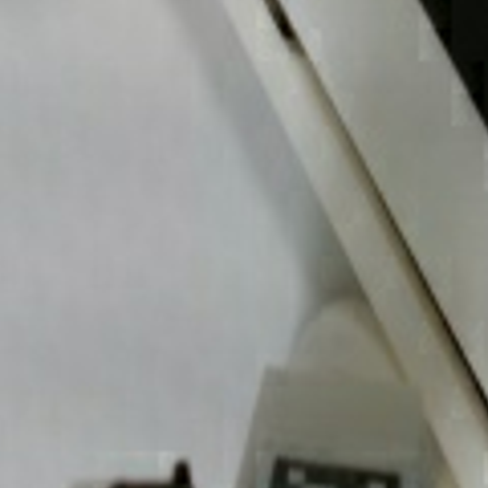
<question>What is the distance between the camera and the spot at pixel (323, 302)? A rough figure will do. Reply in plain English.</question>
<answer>Maybe 16 cm.</answer>
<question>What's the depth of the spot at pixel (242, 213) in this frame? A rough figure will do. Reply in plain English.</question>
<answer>Roughly 16 cm from the viewpoint.</answer>
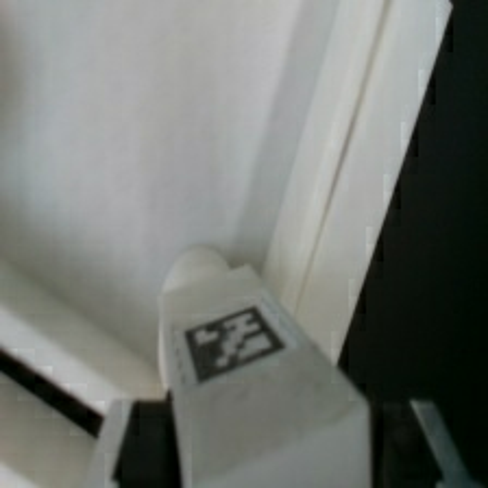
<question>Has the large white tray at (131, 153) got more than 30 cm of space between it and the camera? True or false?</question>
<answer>false</answer>
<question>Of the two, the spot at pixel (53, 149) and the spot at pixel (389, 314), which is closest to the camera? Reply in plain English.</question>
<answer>That's the spot at pixel (53, 149).</answer>
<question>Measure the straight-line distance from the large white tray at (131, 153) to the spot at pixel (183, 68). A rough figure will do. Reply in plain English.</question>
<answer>It comes to 3 cm.</answer>
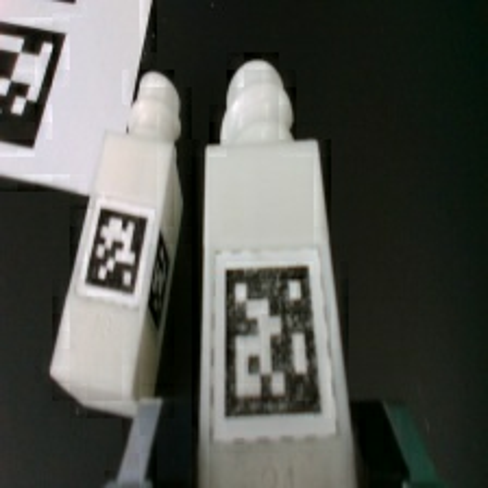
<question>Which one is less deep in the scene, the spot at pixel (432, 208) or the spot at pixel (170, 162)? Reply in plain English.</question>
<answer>The nearer one is the spot at pixel (170, 162).</answer>
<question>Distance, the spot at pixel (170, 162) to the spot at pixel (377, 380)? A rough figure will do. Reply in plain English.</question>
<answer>I'd say 10 cm.</answer>
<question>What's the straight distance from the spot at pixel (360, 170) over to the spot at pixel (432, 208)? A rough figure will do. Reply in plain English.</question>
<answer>That's roughly 4 cm.</answer>
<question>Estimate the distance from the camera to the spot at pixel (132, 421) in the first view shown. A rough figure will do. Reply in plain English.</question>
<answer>Looks like 17 cm.</answer>
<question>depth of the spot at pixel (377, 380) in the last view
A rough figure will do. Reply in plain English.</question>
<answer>I'd estimate 15 cm.</answer>
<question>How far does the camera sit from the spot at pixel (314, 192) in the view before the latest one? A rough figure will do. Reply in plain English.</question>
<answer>Roughly 13 cm from the viewpoint.</answer>
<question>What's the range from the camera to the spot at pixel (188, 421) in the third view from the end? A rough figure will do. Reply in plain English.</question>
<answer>It's about 17 cm away.</answer>
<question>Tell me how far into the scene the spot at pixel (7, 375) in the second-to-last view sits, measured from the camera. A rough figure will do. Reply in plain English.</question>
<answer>Roughly 13 cm from the viewpoint.</answer>
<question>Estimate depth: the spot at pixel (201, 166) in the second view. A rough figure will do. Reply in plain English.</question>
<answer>14 cm, roughly.</answer>
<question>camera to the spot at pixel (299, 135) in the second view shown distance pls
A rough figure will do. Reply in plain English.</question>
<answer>The spot at pixel (299, 135) in the second view shown sits about 15 cm away.</answer>
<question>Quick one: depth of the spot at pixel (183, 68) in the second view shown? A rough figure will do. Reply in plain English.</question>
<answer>About 13 cm from the camera.</answer>
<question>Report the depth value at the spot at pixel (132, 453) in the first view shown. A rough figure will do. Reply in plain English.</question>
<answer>Roughly 17 cm.</answer>
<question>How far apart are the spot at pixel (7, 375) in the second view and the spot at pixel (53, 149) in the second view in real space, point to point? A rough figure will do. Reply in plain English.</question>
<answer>It comes to 5 cm.</answer>
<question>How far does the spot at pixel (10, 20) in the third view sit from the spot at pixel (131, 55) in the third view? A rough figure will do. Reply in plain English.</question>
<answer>Somewhere around 7 cm.</answer>
